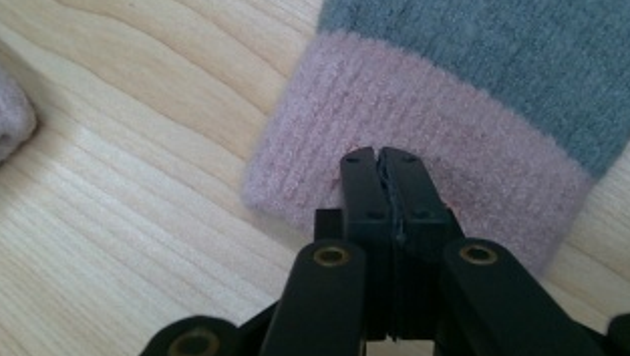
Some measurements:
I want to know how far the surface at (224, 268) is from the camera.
Approximately 12.9 cm.

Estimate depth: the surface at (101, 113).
Approximately 13.8 cm.

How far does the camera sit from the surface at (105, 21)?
Approximately 14.0 cm.

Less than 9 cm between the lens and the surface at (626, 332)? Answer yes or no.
Yes.

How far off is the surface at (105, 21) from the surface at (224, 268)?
Approximately 8.7 cm.

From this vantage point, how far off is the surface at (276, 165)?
Approximately 12.8 cm.

